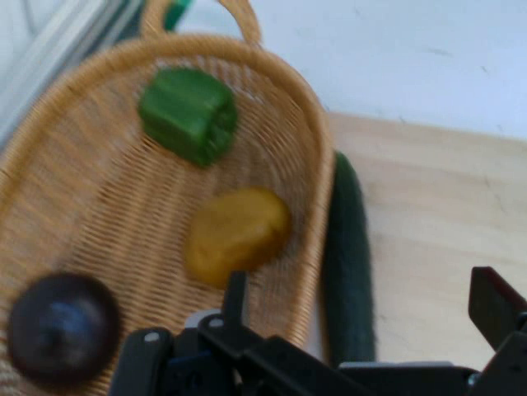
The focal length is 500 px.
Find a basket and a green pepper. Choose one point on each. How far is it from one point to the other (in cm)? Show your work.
Basket: pixel (100, 202), depth ≈ 45.4 cm
Green pepper: pixel (187, 107), depth ≈ 41.5 cm
Gap across the image ≈ 11.6 cm
Depth gap = 45.4 − 41.5 = 3.9 cm
Distance = √(gap across the image² + depth gap²) = √(11.6² + 3.9²) = 12.2 cm
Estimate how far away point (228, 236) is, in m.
0.369
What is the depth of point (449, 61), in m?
0.501
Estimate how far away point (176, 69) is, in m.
0.439
